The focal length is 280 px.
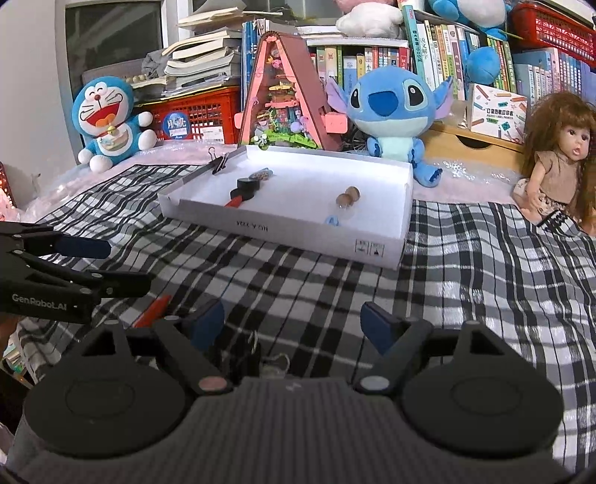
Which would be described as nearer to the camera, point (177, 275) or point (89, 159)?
point (177, 275)

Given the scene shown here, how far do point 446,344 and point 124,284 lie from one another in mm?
190

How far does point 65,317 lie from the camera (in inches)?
4.45

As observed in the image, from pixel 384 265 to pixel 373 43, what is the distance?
1.410 ft

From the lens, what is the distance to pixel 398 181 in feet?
1.30

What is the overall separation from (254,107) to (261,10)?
516 millimetres

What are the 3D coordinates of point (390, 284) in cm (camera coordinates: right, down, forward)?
(8.3, 4.0, 22.8)

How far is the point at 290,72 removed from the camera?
0.39 m

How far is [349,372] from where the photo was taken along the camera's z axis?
0.17m

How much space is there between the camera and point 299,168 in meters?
0.44

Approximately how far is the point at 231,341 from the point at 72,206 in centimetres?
44.2

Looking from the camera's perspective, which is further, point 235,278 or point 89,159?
point 89,159

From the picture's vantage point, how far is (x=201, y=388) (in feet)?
0.17

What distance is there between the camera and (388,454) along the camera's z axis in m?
0.04

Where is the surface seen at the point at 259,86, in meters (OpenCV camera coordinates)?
(-0.061, -0.256, 0.419)

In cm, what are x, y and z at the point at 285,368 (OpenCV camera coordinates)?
(-0.7, 8.7, 17.0)

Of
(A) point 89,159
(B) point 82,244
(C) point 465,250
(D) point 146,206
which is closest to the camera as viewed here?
(B) point 82,244

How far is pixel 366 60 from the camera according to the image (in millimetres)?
453

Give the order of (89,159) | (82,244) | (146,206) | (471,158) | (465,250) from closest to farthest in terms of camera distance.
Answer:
(82,244), (465,250), (146,206), (471,158), (89,159)

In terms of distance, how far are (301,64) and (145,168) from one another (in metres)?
0.38

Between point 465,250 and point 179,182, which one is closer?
point 465,250

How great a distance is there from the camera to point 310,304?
8.46 inches

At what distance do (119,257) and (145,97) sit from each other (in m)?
0.58
